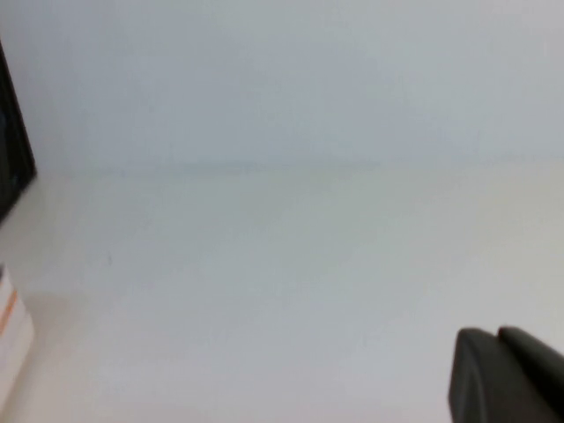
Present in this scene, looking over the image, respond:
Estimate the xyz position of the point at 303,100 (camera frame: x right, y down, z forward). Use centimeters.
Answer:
(2.5, -12.9, 56.6)

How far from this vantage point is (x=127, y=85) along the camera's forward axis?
54.7 cm

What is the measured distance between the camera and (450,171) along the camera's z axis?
0.60 meters

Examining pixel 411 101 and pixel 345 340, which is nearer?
pixel 345 340

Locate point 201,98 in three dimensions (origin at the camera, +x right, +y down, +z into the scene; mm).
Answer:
(-82, -130, 557)

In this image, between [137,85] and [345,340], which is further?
[137,85]

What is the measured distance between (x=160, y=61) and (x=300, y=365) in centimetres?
33.5

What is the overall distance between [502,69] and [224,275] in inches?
14.10

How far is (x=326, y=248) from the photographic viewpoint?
47.9cm

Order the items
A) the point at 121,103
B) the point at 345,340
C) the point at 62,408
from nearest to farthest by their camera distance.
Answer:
the point at 62,408, the point at 345,340, the point at 121,103

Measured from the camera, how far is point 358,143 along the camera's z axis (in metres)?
0.59

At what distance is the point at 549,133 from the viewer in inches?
23.31

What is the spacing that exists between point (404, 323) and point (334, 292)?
61mm

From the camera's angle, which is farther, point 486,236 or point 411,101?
point 411,101

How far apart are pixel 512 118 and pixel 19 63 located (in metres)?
0.51

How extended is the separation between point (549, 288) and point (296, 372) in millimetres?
220

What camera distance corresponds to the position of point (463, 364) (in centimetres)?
10.9

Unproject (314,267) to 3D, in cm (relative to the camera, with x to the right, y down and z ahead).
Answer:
(2.9, 3.8, 45.7)

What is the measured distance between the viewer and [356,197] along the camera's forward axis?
0.56 meters

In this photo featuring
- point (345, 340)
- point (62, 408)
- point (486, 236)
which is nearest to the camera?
point (62, 408)

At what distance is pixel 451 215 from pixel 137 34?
0.35m

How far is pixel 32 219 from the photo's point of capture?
20.91 inches

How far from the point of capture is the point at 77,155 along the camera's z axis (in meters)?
0.59
